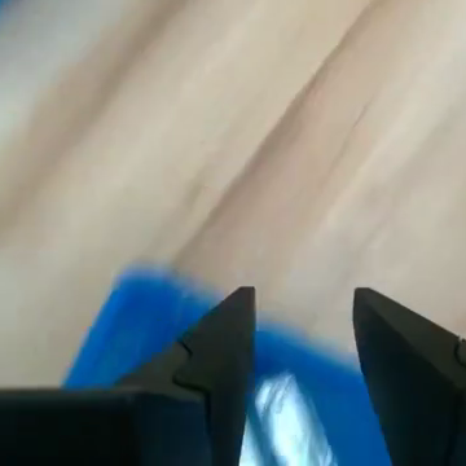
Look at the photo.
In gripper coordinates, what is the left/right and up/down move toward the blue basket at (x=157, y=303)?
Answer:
Left 5.9 cm; down 3.4 cm.
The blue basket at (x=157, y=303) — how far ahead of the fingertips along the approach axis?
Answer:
Around 6.5 cm.
